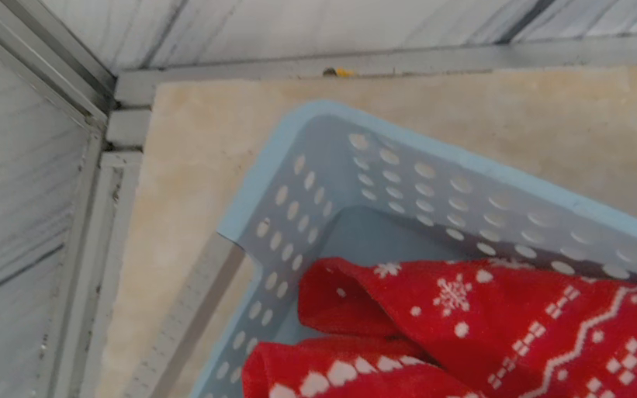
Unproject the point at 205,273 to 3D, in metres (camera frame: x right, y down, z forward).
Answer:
(-0.043, 0.027, 0.193)

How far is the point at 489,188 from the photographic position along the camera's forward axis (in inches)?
7.51

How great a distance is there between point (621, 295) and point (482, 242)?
6.0cm

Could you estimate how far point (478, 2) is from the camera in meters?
0.280

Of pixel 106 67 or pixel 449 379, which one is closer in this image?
pixel 449 379

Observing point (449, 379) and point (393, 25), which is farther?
point (393, 25)

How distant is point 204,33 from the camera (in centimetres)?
32.1

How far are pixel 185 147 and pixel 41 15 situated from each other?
117 millimetres

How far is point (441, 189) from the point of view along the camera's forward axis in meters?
0.211

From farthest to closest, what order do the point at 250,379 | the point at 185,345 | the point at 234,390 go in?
1. the point at 234,390
2. the point at 185,345
3. the point at 250,379

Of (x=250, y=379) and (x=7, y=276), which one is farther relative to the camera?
(x=7, y=276)

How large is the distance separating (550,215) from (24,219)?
1.017ft

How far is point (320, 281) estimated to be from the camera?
0.837 feet

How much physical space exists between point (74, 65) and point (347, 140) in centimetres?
22.4

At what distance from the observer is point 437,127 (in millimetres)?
279

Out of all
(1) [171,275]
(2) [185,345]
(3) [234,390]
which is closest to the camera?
(2) [185,345]

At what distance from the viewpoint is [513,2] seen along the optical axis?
278 millimetres

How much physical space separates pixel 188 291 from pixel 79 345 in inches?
6.43

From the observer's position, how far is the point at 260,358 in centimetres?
17.1

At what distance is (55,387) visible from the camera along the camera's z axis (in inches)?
12.12

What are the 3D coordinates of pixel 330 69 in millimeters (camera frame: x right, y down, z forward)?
(6, -70, 316)

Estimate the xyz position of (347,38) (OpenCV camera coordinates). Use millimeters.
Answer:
(16, -85, 311)

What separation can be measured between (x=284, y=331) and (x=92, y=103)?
0.696 feet
